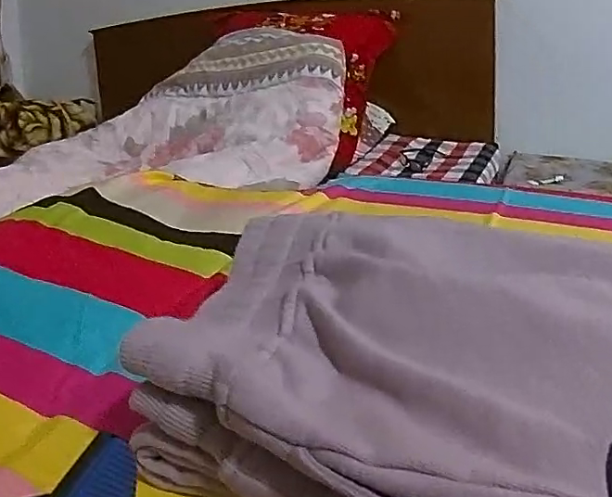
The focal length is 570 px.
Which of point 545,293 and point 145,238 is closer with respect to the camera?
point 545,293

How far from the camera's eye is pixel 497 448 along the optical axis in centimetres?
18.2

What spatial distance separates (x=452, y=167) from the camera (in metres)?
1.418

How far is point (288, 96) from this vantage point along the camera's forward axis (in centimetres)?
133.4

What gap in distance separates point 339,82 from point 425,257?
114.3 cm

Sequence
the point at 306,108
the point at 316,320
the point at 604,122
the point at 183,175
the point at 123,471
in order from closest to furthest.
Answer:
the point at 123,471, the point at 316,320, the point at 183,175, the point at 306,108, the point at 604,122

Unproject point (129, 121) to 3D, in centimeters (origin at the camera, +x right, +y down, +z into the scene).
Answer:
(-50.4, -35.8, 155.4)

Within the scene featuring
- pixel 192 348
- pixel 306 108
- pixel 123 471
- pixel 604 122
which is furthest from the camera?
pixel 604 122

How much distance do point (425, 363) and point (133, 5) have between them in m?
2.133

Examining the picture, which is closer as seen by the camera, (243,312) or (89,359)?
(243,312)

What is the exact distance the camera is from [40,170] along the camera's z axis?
1266 millimetres

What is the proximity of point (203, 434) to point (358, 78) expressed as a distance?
1413 mm

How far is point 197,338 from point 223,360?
23mm

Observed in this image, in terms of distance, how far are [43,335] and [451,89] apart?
1516mm

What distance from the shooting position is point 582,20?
56.74 inches

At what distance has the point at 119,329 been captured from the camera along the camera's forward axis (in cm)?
35.2

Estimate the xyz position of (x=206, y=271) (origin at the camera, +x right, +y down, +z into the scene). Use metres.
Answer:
(-0.075, 0.016, 0.427)

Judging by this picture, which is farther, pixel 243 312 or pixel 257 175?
pixel 257 175

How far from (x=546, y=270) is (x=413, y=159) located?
122.3cm

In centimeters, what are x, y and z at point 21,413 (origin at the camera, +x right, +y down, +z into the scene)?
(-16.2, 8.9, 28.5)

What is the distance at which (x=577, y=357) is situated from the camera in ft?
0.729

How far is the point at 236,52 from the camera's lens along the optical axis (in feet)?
4.978

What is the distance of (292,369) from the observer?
22.3 cm
